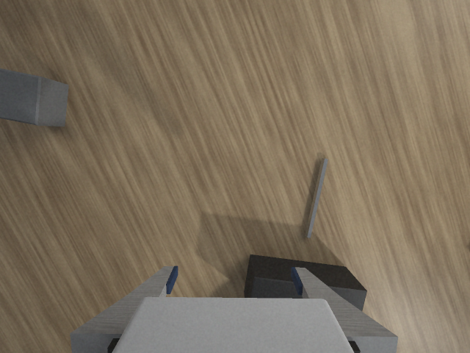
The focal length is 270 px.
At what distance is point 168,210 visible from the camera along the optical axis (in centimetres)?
24.3

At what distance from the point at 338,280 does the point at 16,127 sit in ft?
0.987

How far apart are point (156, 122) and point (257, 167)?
9.6 centimetres

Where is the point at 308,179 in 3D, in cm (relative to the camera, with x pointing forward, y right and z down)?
(24.2, 6.6, 0.3)

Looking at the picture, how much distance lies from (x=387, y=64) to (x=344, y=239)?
0.158 meters

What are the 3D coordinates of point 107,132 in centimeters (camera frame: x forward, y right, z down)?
(23.0, -11.0, -3.8)

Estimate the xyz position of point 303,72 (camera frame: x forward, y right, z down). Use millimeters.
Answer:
(227, 58, -87)

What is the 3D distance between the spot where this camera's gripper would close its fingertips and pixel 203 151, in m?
0.108

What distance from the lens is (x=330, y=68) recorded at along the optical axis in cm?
22.7

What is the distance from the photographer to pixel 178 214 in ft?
0.799

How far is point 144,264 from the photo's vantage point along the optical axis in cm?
25.0

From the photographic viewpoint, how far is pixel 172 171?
0.778 ft

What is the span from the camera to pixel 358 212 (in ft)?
0.813

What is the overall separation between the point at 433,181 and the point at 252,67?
0.193 m

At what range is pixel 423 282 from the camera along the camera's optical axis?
0.261 metres

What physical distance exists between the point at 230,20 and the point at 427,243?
0.268 m

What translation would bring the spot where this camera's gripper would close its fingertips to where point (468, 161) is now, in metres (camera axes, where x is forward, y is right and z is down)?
(0.071, 0.211, -0.074)

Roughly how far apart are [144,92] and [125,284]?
0.176 metres

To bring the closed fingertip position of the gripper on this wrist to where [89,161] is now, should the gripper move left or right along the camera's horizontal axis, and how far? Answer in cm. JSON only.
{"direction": "left", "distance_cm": 12.7}

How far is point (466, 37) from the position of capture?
0.226m

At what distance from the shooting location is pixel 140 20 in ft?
0.712
